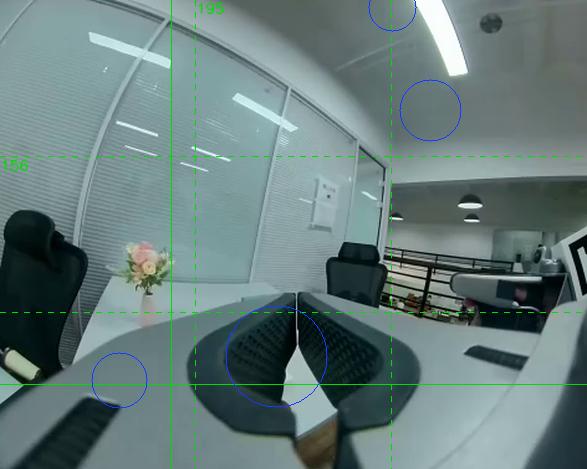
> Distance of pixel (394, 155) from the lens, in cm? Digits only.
290
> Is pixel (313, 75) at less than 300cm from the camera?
Yes.
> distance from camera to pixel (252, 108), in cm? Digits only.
124
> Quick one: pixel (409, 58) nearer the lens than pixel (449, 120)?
Yes.
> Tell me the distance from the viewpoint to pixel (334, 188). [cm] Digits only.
195
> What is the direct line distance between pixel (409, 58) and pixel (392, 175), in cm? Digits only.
188
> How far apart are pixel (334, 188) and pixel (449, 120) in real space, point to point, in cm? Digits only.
261
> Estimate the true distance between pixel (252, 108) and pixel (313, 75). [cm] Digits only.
95
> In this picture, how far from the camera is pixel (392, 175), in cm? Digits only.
290
